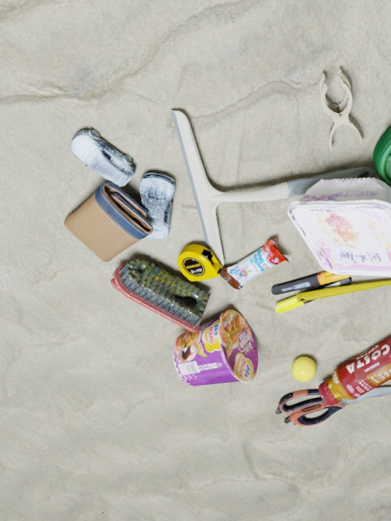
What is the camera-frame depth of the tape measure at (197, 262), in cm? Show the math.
Edge pixels: (177, 264), (222, 264)
Actual size across the view: about 6.4 cm
Apparent size = 222 - 177 = 45 px
Focal length: about 660 px
Depth = focal length * actual size / apparent size = 660 * 6.4 / 45 = 93.9 cm
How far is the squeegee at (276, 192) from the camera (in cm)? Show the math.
Edge pixels: (172, 112), (373, 174)
Actual size across the view: about 27.8 cm
Apparent size = sqrt((373 - 172)^2 + (174 - 112)^2) = 210 px
Depth = focal length * actual size / apparent size = 660 * 27.8 / 210 = 87.4 cm
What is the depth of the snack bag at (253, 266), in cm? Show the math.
Edge pixels: (225, 280), (279, 249)
Actual size across the view: about 8.9 cm
Apparent size = sqrt((279 - 225)^2 + (280 - 249)^2) = 62 px
Depth = focal length * actual size / apparent size = 660 * 8.9 / 62 = 94.7 cm
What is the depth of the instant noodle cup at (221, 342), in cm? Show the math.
Edge pixels: (173, 347), (257, 347)
Actual size across the view: about 12.8 cm
Apparent size = 257 - 173 = 84 px
Depth = focal length * actual size / apparent size = 660 * 12.8 / 84 = 100.6 cm
